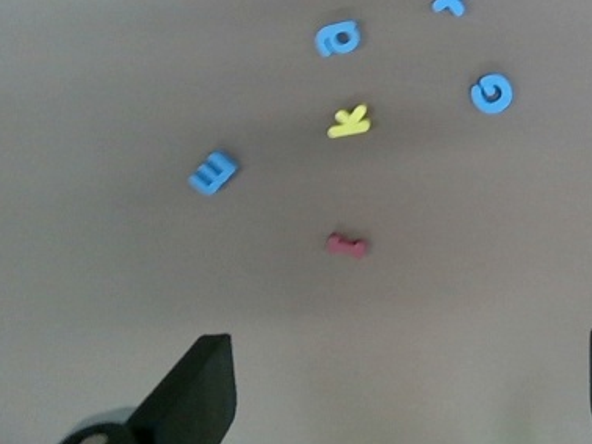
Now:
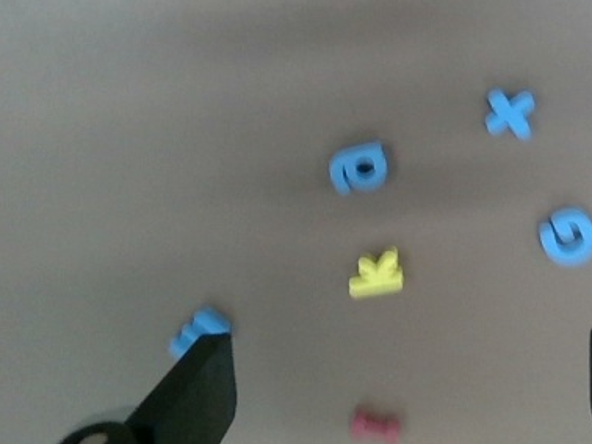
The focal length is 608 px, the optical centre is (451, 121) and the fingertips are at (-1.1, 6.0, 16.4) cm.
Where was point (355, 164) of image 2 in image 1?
[334, 34]
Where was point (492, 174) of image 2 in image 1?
[436, 45]
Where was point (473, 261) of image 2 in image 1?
[421, 111]
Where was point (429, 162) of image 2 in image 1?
[390, 33]
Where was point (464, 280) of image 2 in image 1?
[414, 125]
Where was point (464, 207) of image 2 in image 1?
[415, 69]
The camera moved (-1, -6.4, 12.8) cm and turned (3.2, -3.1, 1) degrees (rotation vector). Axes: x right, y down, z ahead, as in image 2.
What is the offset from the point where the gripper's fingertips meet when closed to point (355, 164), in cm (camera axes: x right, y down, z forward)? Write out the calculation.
Same point in image 1: (334, 34)
Lens distortion: small
With the camera's turn undone = (334, 34) rotated by (-3.2, 3.1, -1) degrees = (367, 71)
Disparity in y = 71 - 164 = -93 px
Pixels from centre = 71 - 121 = -50 px
Depth = (focal length * move down - pixels from centre * move ahead) / disparity = (608 * (-6.4) - (-50) * 12.8) / (-93) = (-3891.2 - (-640)) / (-93) = -3251.2 / (-93) = 35.0 cm
Right of the camera = (x - centre x) * depth / focal length = (355 - 451) * 35.0 / 608 = -5.5 cm
Down from the camera = (y - centre y) * depth / focal length = (164 - 121) * 35.0 / 608 = 2.5 cm
Offset = (right, down, depth) - fingertips = (-5.5, 2.5, 35.0) - (-1.1, 6.0, 16.4) = (-4.4, -3.5, 18.6) cm
Between the fingers? no
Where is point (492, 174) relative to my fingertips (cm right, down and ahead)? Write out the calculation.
Same point in image 1: (436, 45)
Lens distortion: small
With the camera's turn undone = (436, 45) rotated by (-3.2, 3.1, -1) degrees = (468, 79)
Disparity in y = 79 - 174 = -95 px
Pixels from centre = 79 - 121 = -42 px
Depth = (focal length * move down - pixels from centre * move ahead) / disparity = (608 * (-6.4) - (-42) * 12.8) / (-95) = (-3891.2 - (-537.6)) / (-95) = -3353.6 / (-95) = 35.3 cm
Right of the camera = (x - centre x) * depth / focal length = (492 - 451) * 35.3 / 608 = 2.4 cm
Down from the camera = (y - centre y) * depth / focal length = (174 - 121) * 35.3 / 608 = 3.1 cm
Offset = (right, down, depth) - fingertips = (2.4, 3.1, 35.3) - (-1.1, 6.0, 16.4) = (3.5, -2.9, 18.9) cm
Between the fingers? no
